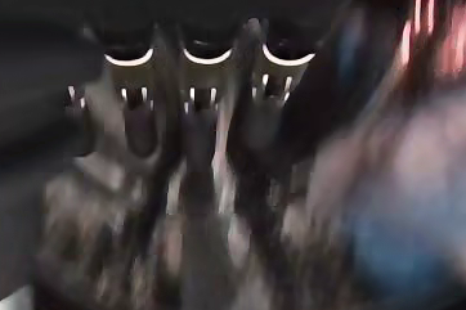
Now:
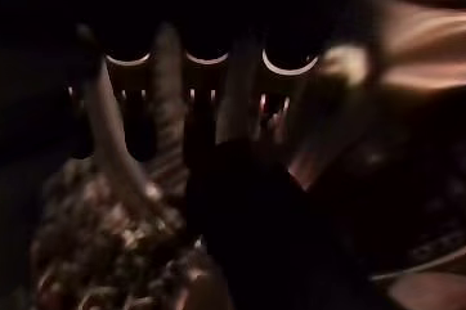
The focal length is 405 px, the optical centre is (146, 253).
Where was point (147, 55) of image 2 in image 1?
on the gripper
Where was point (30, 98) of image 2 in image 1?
on the gripper
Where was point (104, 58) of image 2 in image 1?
on the gripper
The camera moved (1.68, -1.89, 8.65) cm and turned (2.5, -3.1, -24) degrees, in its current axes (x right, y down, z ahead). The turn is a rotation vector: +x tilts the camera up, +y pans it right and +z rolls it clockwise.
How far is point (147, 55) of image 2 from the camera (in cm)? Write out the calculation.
Match in image 1: it moves with the camera, so can't triangulate
Depth by eye ~ 9.5 cm
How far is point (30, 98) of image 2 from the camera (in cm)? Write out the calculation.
Match in image 1: it moves with the camera, so can't triangulate
Depth by eye ~ 5.3 cm
